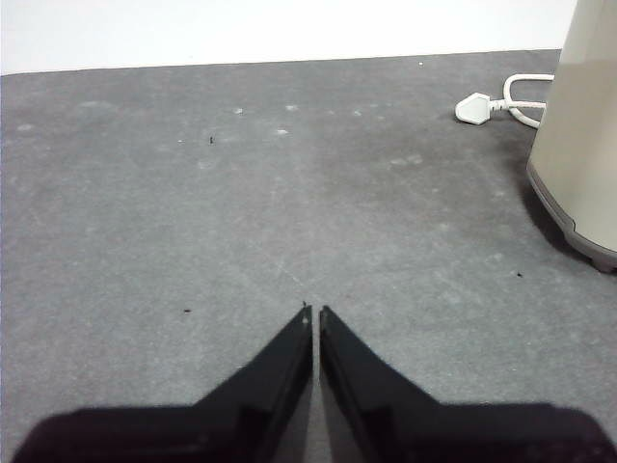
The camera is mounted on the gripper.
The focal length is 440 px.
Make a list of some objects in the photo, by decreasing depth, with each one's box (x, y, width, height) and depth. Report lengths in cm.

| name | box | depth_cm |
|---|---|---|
| white power plug | [455, 93, 36, 31] | 49.8 |
| beige appliance | [527, 0, 90, 271] | 29.9 |

